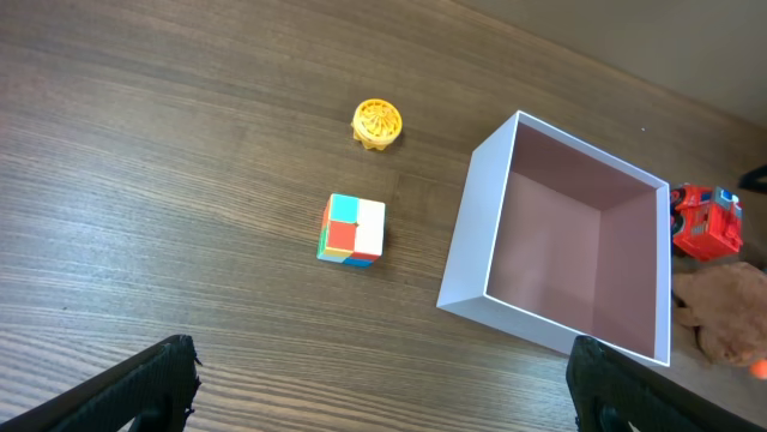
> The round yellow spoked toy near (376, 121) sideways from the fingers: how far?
Left: 7 mm.
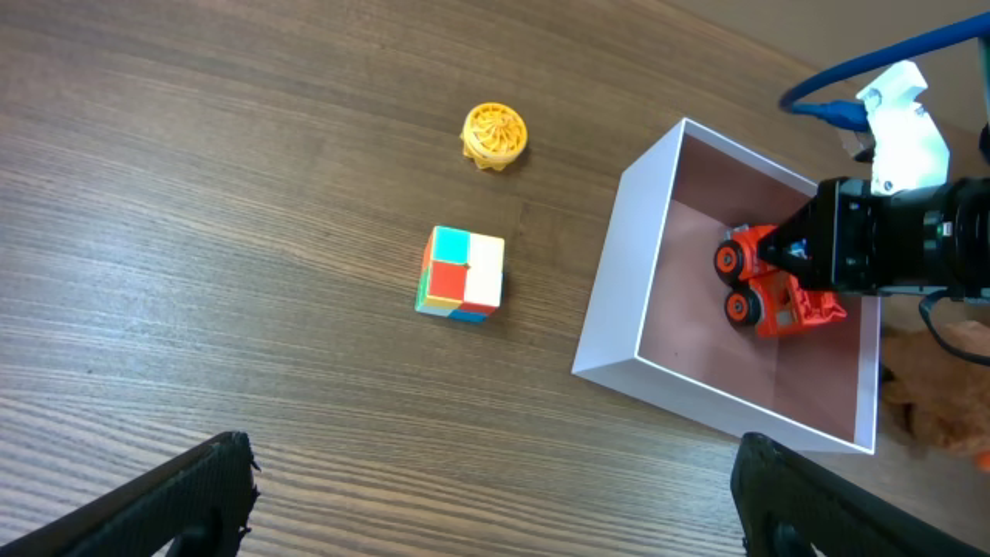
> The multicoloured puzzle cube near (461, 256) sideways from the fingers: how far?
Left: 22 mm.
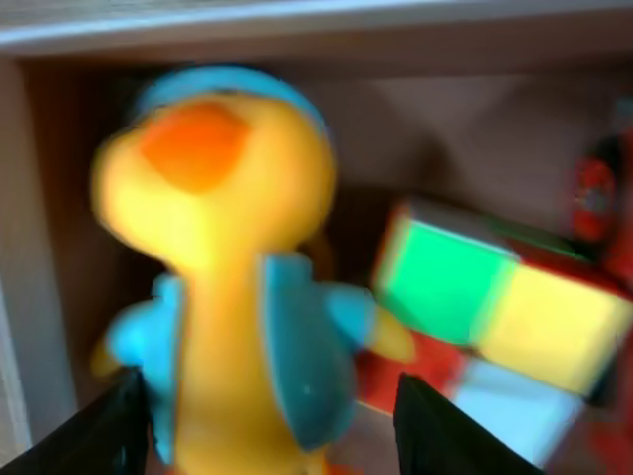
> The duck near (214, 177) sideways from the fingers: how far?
Left: 12 mm.
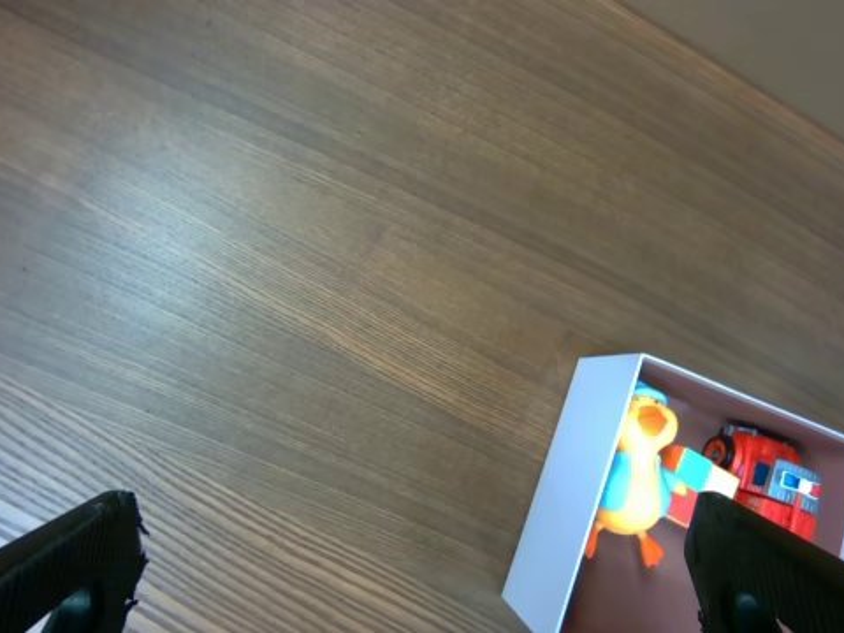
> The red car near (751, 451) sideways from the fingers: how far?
Right: 245 mm.
